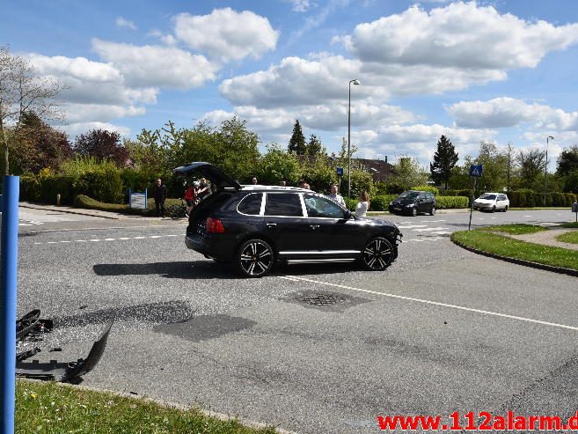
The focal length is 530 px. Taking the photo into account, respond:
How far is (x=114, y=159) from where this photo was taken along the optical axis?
62.6m

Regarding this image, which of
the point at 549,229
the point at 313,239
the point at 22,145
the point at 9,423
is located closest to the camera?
the point at 9,423

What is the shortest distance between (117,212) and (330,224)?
62.6 feet

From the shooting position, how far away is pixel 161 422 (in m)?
3.50

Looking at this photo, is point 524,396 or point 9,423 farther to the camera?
point 524,396

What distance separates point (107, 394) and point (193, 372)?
0.97 m

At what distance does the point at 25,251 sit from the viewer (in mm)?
11935

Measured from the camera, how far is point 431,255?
13730mm

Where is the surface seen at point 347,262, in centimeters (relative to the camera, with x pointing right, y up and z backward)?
(126, -98, -1126)

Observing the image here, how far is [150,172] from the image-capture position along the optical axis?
31.2m

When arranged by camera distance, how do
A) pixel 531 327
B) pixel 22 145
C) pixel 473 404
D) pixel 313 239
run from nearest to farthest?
pixel 473 404
pixel 531 327
pixel 313 239
pixel 22 145

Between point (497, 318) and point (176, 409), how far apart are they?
5.01 metres

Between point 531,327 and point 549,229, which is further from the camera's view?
point 549,229

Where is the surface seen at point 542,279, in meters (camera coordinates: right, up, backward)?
(5.16, -1.27, -10.84)

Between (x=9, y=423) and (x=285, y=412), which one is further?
(x=285, y=412)

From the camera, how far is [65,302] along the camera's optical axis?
7.18 meters

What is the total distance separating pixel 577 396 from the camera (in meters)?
4.48

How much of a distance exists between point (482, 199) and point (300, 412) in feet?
140

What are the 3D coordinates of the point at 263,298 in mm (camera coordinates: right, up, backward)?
(-385, -1231, -7891)

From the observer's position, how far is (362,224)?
10.7 meters

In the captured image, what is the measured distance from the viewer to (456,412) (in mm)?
4138

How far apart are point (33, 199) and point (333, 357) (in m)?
36.6

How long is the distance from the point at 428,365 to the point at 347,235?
544cm
